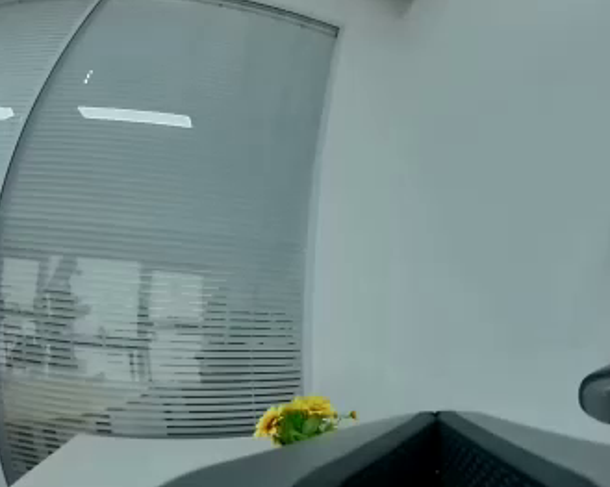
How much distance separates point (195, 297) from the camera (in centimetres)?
87.6

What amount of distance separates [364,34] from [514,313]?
1.302 m

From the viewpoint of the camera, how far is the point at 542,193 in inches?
16.04

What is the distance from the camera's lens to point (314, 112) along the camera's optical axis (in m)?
1.023

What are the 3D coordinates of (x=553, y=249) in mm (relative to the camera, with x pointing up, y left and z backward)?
(-3, -439, -369)

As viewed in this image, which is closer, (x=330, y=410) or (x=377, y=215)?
(x=330, y=410)

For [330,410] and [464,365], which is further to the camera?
[330,410]

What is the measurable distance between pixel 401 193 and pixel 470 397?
69.1cm

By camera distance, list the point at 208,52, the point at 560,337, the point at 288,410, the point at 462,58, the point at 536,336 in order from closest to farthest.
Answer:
the point at 560,337 < the point at 536,336 < the point at 288,410 < the point at 462,58 < the point at 208,52

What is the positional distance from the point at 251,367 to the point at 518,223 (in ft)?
2.743

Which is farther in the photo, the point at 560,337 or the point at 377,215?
the point at 377,215

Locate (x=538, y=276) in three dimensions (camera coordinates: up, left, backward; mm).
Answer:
(-60, -426, -393)

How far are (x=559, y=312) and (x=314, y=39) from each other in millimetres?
1307

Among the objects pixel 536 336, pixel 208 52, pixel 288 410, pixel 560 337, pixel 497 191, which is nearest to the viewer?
pixel 560 337

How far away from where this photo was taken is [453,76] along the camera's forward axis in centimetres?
72.8

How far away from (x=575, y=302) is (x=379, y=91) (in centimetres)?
106.1

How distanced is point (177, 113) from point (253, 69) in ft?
1.032

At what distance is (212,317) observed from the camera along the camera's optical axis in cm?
87.1

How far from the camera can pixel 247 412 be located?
0.823 m

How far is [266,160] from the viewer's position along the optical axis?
973 millimetres

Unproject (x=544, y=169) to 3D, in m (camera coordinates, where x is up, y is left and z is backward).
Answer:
(0.163, -0.453, -0.406)

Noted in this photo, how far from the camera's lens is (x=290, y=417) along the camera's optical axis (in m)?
0.587

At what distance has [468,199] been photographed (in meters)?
0.608
